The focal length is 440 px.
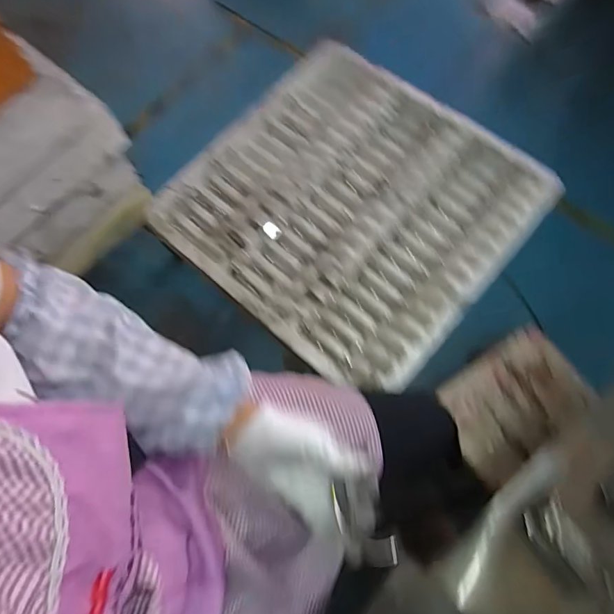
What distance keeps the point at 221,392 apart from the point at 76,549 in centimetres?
15.3

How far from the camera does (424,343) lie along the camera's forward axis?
2.333 feet

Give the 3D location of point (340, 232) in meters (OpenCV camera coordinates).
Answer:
(0.061, -0.136, 0.805)

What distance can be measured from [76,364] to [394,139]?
740mm

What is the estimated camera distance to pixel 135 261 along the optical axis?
1284 mm

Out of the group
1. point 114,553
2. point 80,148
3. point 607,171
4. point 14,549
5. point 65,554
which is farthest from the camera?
point 607,171

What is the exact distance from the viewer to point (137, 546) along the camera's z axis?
0.335 meters

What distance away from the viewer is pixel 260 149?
0.900 meters

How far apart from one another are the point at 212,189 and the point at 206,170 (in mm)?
39

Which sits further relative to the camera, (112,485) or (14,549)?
(112,485)

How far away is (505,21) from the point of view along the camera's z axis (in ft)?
6.114

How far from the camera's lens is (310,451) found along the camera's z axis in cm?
39.6

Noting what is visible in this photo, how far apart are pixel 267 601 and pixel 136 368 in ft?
1.116

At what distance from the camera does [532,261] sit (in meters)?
1.355

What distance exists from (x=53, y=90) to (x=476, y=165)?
686 millimetres

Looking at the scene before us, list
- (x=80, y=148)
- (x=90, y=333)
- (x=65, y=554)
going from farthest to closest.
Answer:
(x=80, y=148) → (x=90, y=333) → (x=65, y=554)

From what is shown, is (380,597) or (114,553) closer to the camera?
(114,553)

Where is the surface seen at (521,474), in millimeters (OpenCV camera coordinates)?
(207, 161, 433)

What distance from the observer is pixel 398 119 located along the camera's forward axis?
883mm

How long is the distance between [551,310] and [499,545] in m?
1.075

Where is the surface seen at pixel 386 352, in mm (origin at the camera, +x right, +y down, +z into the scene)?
(130, 74, 724)

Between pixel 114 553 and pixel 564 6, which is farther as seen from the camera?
pixel 564 6

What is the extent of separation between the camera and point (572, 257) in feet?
4.310
